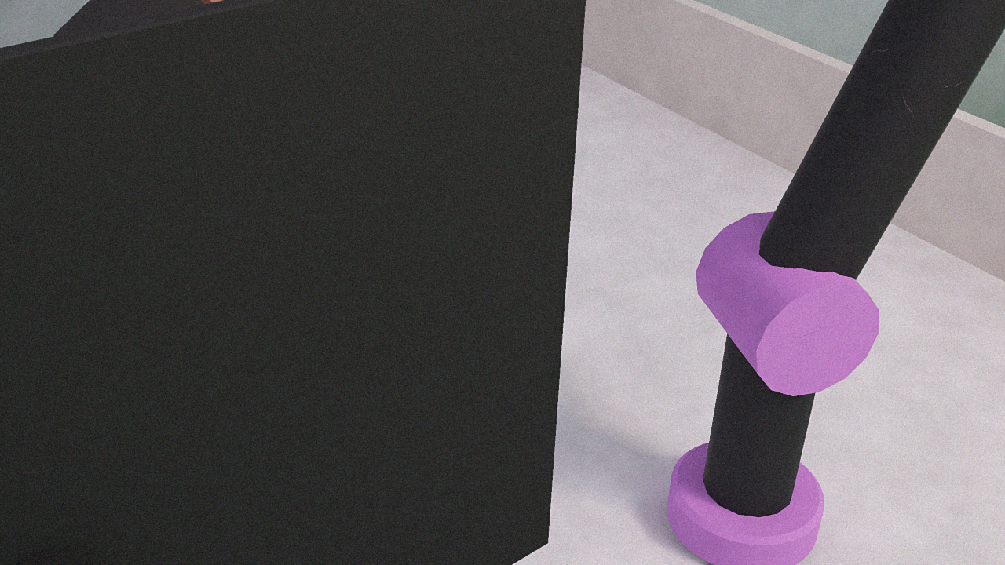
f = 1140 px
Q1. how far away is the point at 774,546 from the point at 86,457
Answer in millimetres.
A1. About 499 millimeters, straight-line.

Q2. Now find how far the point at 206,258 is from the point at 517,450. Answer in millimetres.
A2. Somewhere around 224 millimeters.

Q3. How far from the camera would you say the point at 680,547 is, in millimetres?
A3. About 796 millimeters from the camera.

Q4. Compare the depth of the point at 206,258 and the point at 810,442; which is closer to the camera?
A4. That would be the point at 206,258.

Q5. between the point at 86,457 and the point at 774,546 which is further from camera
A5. The farther one is the point at 774,546.

